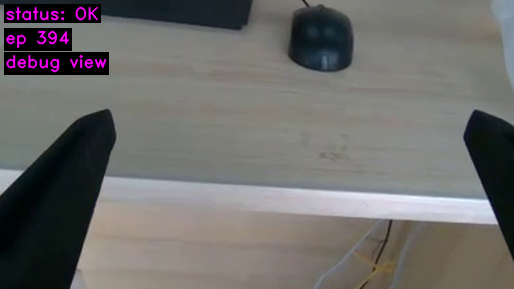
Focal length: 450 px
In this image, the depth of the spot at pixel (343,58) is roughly 34cm.
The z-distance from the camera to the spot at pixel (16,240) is 8cm.
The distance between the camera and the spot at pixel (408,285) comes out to 87cm.
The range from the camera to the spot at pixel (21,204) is 9cm.
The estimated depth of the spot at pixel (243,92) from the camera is 31cm.
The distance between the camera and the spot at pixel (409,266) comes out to 87cm.
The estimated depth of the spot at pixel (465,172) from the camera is 25cm.
